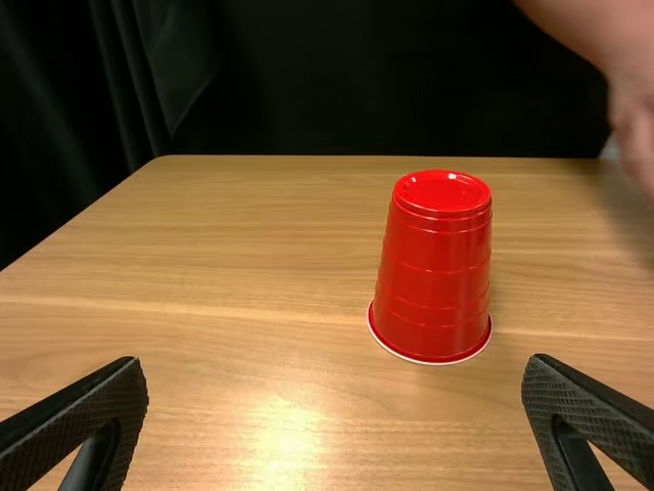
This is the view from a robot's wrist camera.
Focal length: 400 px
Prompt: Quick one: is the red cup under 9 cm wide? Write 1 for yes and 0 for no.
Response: 1

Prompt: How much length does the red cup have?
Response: Approximately 13.3 cm

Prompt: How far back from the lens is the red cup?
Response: Approximately 25.8 cm

